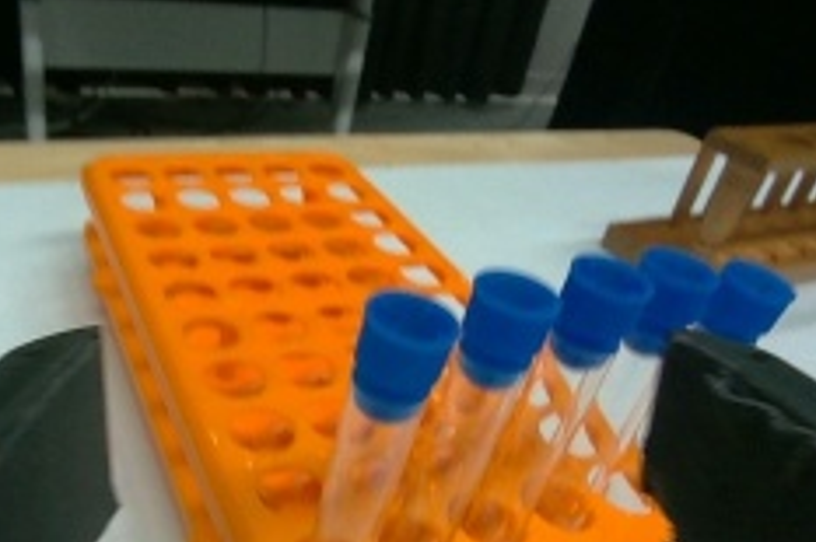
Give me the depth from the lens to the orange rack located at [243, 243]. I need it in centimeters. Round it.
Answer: 28 cm.
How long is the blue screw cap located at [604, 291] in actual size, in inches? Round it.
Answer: 1 in.
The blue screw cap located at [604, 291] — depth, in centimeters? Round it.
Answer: 15 cm.
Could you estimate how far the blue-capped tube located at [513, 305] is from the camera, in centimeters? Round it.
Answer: 14 cm.
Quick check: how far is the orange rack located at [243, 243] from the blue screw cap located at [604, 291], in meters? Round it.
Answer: 0.16 m.
